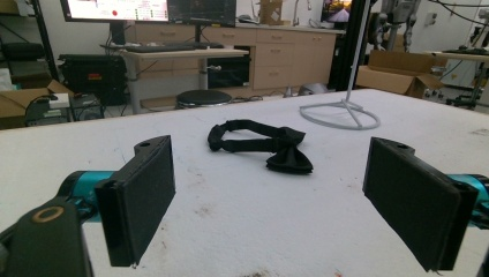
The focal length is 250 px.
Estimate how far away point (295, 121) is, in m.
0.42
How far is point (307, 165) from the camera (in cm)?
26.2
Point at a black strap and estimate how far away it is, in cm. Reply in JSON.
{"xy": [290, 162], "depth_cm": 26.5}
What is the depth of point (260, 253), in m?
0.17
